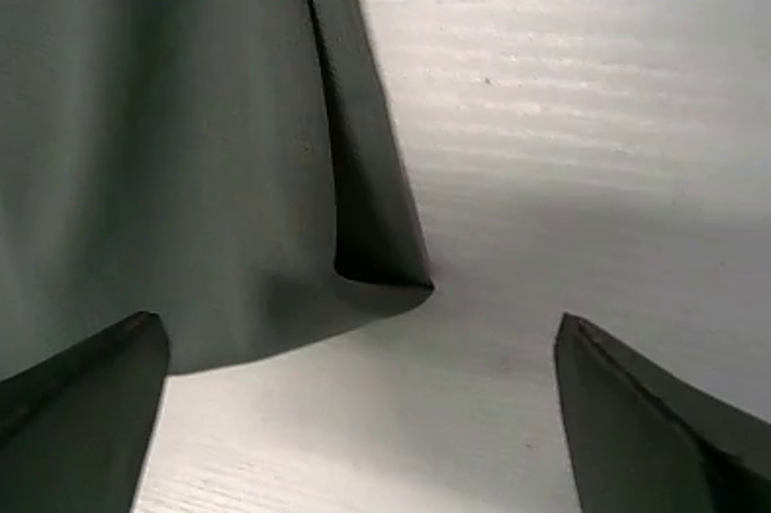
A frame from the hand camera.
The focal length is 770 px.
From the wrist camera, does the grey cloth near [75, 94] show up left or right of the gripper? left
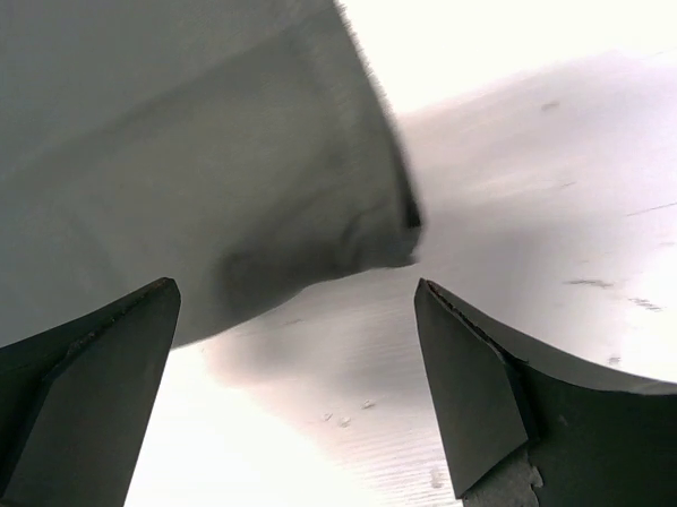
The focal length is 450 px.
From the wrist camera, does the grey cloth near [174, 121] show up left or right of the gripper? left
